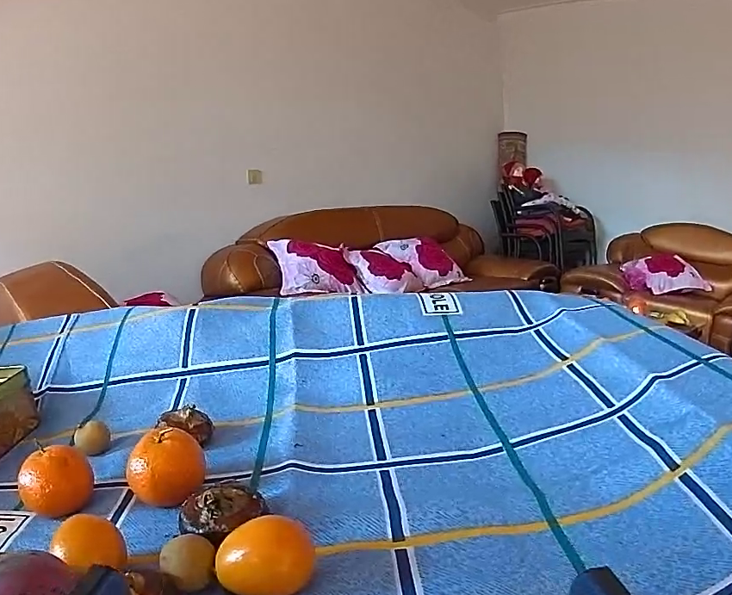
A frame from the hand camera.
* **closest between the spot at (555, 577) and the spot at (135, 463):** the spot at (555, 577)
* **camera distance the spot at (276, 69) minus the spot at (52, 90):** 0.85 m
* **the spot at (268, 172) camera distance:** 3.10 m
